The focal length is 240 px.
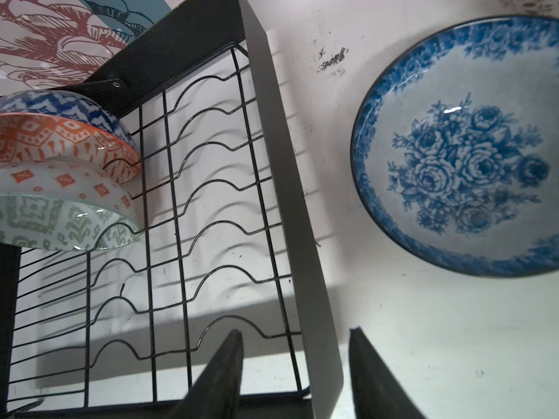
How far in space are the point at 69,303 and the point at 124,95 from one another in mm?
234

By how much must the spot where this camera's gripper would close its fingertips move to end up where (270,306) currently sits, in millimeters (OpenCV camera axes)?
(-12, 24, 99)

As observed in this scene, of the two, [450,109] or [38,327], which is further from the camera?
[38,327]

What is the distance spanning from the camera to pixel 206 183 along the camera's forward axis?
0.232 m

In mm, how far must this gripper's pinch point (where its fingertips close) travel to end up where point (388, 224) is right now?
70

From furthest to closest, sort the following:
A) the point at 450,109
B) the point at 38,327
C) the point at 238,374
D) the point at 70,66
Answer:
1. the point at 70,66
2. the point at 38,327
3. the point at 450,109
4. the point at 238,374

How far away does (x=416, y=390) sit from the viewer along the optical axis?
5.68 inches

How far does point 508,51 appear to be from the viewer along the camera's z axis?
113mm

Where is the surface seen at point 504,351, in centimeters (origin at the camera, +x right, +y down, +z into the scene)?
(13.1, 7.7, 12.8)

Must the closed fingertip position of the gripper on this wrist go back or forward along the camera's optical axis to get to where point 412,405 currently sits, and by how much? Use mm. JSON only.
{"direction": "back", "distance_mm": 37}

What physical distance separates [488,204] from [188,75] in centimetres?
28.1

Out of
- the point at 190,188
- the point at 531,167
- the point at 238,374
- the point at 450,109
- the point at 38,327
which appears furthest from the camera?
the point at 38,327

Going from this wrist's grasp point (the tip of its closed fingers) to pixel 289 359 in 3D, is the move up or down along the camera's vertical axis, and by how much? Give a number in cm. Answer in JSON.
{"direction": "down", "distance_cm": 5.9}

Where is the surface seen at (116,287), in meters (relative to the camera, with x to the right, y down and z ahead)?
(-0.172, 0.078, 0.265)

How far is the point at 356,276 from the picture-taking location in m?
0.170

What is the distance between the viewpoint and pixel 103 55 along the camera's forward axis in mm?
370

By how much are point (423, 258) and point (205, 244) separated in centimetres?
17.7

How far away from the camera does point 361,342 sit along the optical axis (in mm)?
79

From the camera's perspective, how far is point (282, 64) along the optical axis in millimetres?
228

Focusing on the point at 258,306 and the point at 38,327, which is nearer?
the point at 258,306

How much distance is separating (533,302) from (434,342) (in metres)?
0.059

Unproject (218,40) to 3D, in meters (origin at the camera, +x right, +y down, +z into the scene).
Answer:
(-0.058, -0.153, 0.231)

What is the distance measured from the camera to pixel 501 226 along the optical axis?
122mm

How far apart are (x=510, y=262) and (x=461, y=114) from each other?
92mm

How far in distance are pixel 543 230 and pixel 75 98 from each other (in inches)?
13.29

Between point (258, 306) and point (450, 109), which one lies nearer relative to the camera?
point (450, 109)

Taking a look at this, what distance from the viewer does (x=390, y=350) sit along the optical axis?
0.154 m
